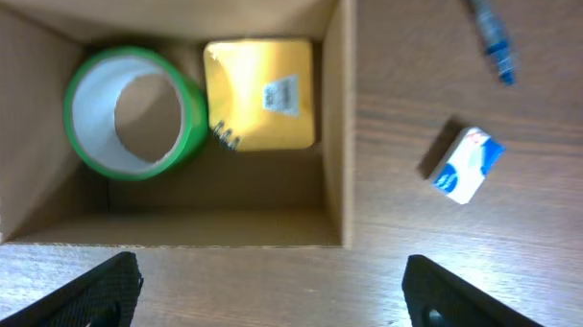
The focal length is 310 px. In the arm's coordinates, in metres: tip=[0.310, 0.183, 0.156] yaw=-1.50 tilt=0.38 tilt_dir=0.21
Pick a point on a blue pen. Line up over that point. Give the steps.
Blue pen: at (490, 25)
Where the gripper would land: (284, 185)
Gap right in the picture ~ 0.157 m
Gap up in the picture ~ 0.126 m
Picture right, in the arm's axes = (cos(yaw), sin(yaw)) = (cos(-1.50), sin(-1.50)) = (0.071, -0.997)
Picture up, in the arm's axes = (-sin(yaw), cos(yaw)) = (0.997, 0.071)
Move = gap right * picture right + gap up * picture up = 0.157 * (0.071, -0.997) + 0.126 * (0.997, 0.071) = (0.137, -0.148) m
Goal = tip + move = (0.310, 0.183) + (0.137, -0.148) = (0.447, 0.035) m
Distance to move = sqrt(0.137**2 + (-0.148)**2) = 0.202 m
Lined up to begin with (within 0.02 m)? 0.202 >= 0.02, so no
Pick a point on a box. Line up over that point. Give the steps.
Box: at (261, 198)
Where the gripper would land: (284, 185)
Gap right in the picture ~ -0.019 m
Gap up in the picture ~ -0.013 m
Picture right, in the arm's axes = (cos(yaw), sin(yaw)) = (cos(-1.50), sin(-1.50)) = (0.071, -0.997)
Picture up, in the arm's axes = (-sin(yaw), cos(yaw)) = (0.997, 0.071)
Move = gap right * picture right + gap up * picture up = -0.019 * (0.071, -0.997) + (-0.013) * (0.997, 0.071) = (-0.014, 0.018) m
Goal = tip + move = (0.310, 0.183) + (-0.014, 0.018) = (0.296, 0.201) m
Distance to move = sqrt((-0.014)**2 + 0.018**2) = 0.023 m
Lined up to begin with (within 0.02 m)? 0.023 >= 0.02, so no
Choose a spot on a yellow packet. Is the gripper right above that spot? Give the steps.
Yellow packet: at (257, 68)
Where the gripper would land: (284, 185)
Gap right in the picture ~ -0.020 m
Gap up in the picture ~ 0.090 m
Picture right, in the arm's axes = (cos(yaw), sin(yaw)) = (cos(-1.50), sin(-1.50)) = (0.071, -0.997)
Picture up, in the arm's axes = (-sin(yaw), cos(yaw)) = (0.997, 0.071)
Move = gap right * picture right + gap up * picture up = -0.020 * (0.071, -0.997) + 0.090 * (0.997, 0.071) = (0.088, 0.026) m
Goal = tip + move = (0.310, 0.183) + (0.088, 0.026) = (0.398, 0.209) m
Distance to move = sqrt(0.088**2 + 0.026**2) = 0.092 m
Lined up (within 0.02 m)? 0.092 >= 0.02, so no
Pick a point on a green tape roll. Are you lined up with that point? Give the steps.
Green tape roll: at (123, 63)
Where the gripper would land: (284, 185)
Gap right in the picture ~ -0.115 m
Gap up in the picture ~ 0.091 m
Picture right, in the arm's axes = (cos(yaw), sin(yaw)) = (cos(-1.50), sin(-1.50)) = (0.071, -0.997)
Picture up, in the arm's axes = (-sin(yaw), cos(yaw)) = (0.997, 0.071)
Move = gap right * picture right + gap up * picture up = -0.115 * (0.071, -0.997) + 0.091 * (0.997, 0.071) = (0.083, 0.121) m
Goal = tip + move = (0.310, 0.183) + (0.083, 0.121) = (0.393, 0.304) m
Distance to move = sqrt(0.083**2 + 0.121**2) = 0.147 m
Lined up (within 0.02 m)? 0.147 >= 0.02, so no
